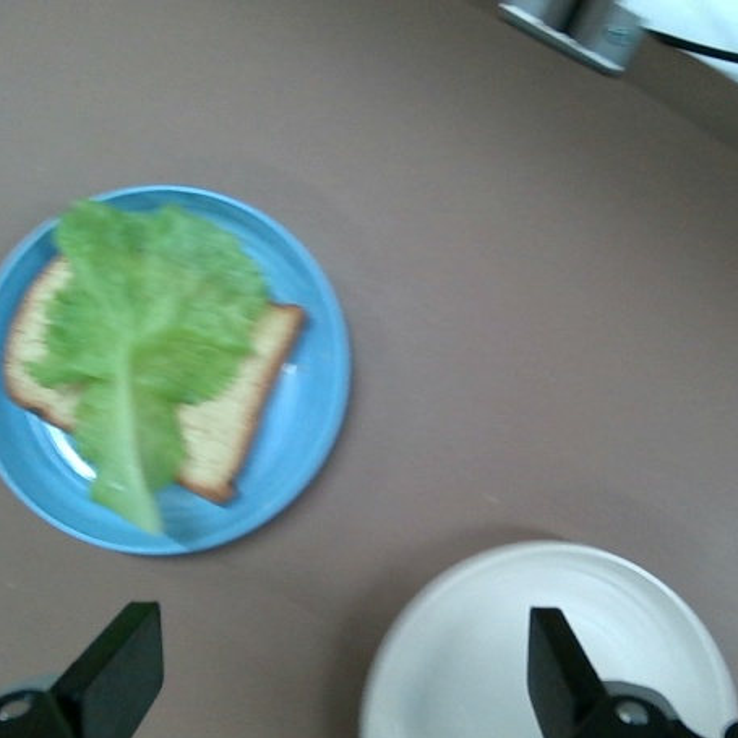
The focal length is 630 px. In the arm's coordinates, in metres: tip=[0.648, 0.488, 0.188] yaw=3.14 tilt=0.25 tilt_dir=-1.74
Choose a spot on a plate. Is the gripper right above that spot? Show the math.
Plate: at (33, 454)
Spot straight below the gripper: (356, 541)
Offset right in the image ≈ -0.173 m
Offset up in the image ≈ 0.050 m
Image right, in the arm's axes = (cos(yaw), sin(yaw)) = (cos(3.14), sin(3.14)) = (-1.000, 0.002)
Image up, in the arm's axes = (-sin(yaw), cos(yaw)) = (-0.002, -1.000)
Move = offset right * image right + offset up * image up = -0.173 * (-1.000, 0.002) + 0.050 * (-0.002, -1.000) = (0.173, -0.050) m
Target = tip + move = (0.648, 0.488) + (0.173, -0.050) = (0.821, 0.438) m
Length of the move = sqrt(0.173^2 + (-0.050)^2) = 0.180 m
Lined up (within 0.02 m)? 0.180 >= 0.02, so no
